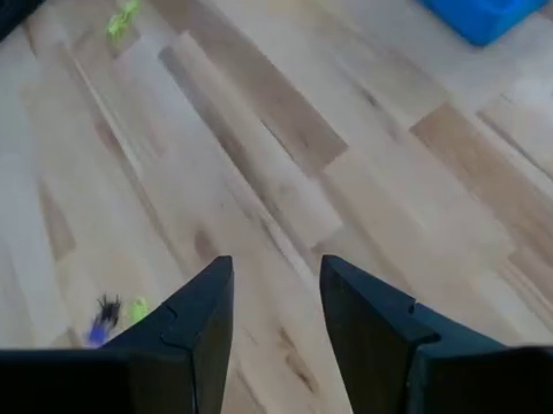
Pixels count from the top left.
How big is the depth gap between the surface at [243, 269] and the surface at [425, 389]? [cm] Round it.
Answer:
26
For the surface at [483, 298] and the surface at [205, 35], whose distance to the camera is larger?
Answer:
surface at [205, 35]
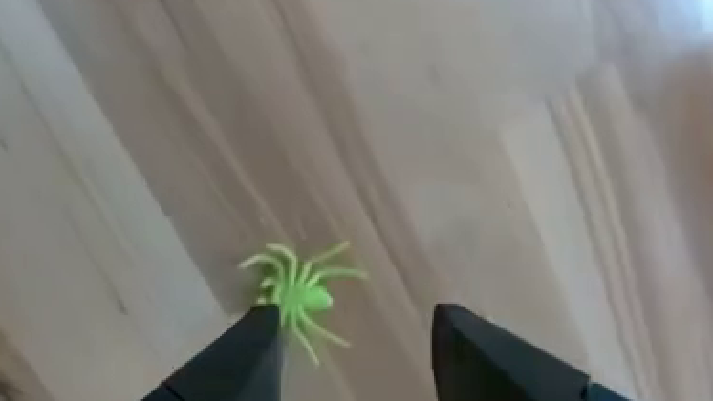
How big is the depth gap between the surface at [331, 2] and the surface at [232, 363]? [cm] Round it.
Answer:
7
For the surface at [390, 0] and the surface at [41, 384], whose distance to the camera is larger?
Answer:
surface at [390, 0]
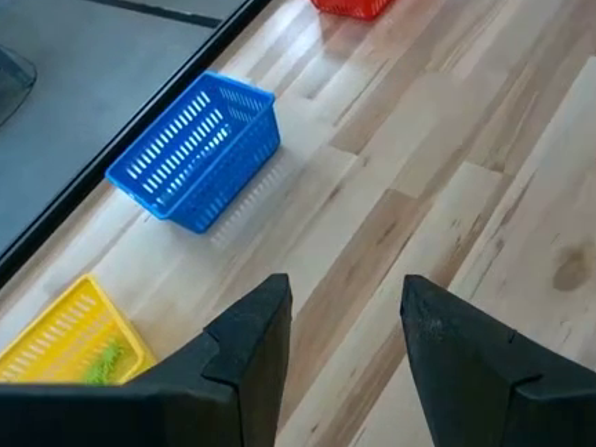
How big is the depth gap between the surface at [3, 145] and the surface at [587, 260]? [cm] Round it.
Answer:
224
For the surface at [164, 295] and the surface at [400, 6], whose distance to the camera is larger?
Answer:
surface at [400, 6]
